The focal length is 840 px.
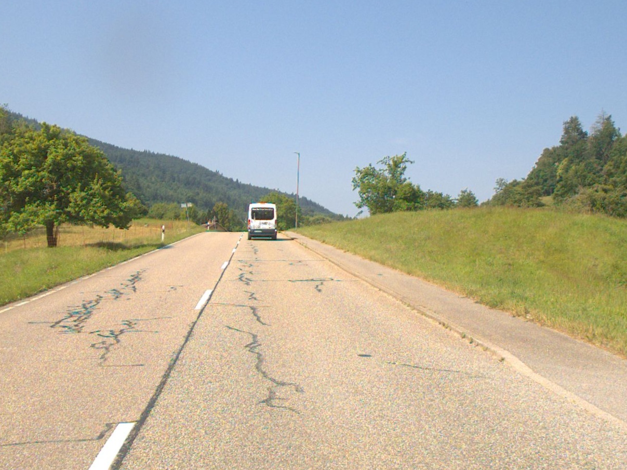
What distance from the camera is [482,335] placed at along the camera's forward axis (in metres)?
11.2

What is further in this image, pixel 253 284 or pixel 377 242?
pixel 377 242

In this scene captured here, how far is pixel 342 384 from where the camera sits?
801cm

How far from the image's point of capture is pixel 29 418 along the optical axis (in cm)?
676

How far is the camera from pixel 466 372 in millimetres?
8919

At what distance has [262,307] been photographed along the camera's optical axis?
15239 mm

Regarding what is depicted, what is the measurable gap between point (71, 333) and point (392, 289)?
841cm

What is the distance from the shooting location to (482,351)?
33.8 ft

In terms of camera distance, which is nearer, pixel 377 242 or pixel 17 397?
pixel 17 397

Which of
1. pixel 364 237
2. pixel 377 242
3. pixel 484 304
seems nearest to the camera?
pixel 484 304

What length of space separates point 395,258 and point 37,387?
20.0 meters

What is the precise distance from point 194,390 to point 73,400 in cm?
109

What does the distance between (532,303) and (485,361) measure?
501cm

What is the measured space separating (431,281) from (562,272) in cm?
402

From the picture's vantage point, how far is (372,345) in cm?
1071

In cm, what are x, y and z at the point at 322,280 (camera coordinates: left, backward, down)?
(-24, -2219, 114)

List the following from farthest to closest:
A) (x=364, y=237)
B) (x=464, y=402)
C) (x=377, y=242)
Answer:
1. (x=364, y=237)
2. (x=377, y=242)
3. (x=464, y=402)

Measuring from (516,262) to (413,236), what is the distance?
6834 mm

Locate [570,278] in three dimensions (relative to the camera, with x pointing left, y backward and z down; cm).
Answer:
(-634, -2098, 101)

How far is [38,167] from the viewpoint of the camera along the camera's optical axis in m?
42.4

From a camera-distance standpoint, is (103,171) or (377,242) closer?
(377,242)

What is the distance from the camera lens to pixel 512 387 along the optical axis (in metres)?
8.21

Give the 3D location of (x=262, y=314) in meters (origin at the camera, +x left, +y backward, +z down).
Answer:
(0.84, -13.93, 1.26)
